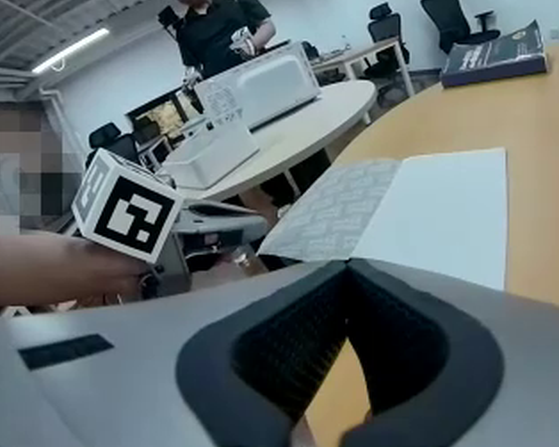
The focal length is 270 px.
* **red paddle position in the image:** no red paddle in this image
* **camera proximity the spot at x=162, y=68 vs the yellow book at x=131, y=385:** not in the image
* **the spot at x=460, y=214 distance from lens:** 246 mm
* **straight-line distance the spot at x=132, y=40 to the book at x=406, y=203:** 5199 mm
